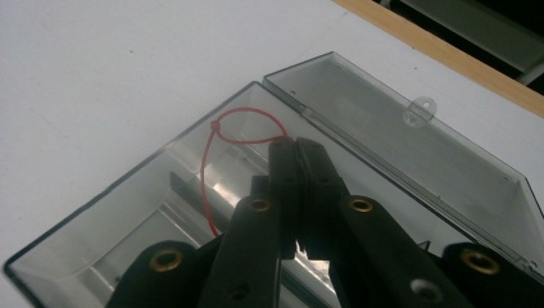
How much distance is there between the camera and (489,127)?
0.815 ft

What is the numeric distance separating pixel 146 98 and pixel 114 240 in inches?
3.71

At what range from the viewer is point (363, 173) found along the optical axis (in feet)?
0.485

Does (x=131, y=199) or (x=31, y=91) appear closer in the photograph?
(x=131, y=199)

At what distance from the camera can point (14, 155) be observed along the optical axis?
0.468 feet

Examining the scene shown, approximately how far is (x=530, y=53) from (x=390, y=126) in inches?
60.93

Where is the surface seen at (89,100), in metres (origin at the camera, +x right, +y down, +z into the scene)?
(-0.112, -0.033, 0.170)

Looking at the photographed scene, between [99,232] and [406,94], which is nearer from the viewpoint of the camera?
[99,232]

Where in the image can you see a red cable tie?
(216,126)

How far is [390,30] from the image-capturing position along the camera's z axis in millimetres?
338

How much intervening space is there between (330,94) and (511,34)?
60.31 inches

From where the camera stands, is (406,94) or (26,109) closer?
(26,109)

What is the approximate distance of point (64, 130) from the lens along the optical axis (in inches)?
6.17

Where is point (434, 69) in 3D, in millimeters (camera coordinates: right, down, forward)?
(164, -85, 279)

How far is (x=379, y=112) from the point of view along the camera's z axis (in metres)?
0.226

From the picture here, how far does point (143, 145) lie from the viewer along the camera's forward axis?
0.534ft

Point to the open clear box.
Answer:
(77, 253)

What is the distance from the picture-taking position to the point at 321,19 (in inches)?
11.12

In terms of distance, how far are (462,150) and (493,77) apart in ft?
0.594
